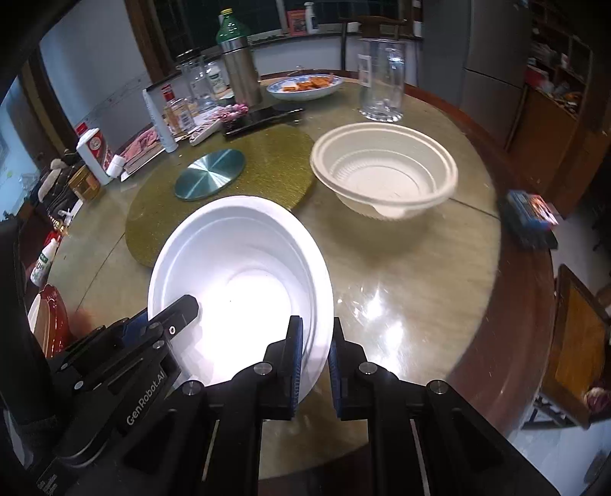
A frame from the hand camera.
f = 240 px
Question: Distance of the spot at pixel x=391, y=332 from the lens?
(A) 0.33 m
(B) 0.91 m
(C) 0.20 m
(D) 0.55 m
Answer: (C) 0.20 m

Question: If I drew a straight line from the spot at pixel x=325, y=67 to the spot at pixel x=191, y=313, how long would it be?
(A) 1.68 m
(B) 2.42 m
Answer: (A) 1.68 m

Question: Compute the depth of the spot at pixel x=191, y=313 in camera coordinates.
(A) 0.25 m
(B) 0.72 m
(C) 0.15 m
(D) 0.43 m
Answer: (C) 0.15 m

Question: Which object, the spot at pixel x=325, y=67 or the spot at pixel x=425, y=236, has more distance to the camera?
(A) the spot at pixel x=425, y=236
(B) the spot at pixel x=325, y=67
Answer: (B) the spot at pixel x=325, y=67

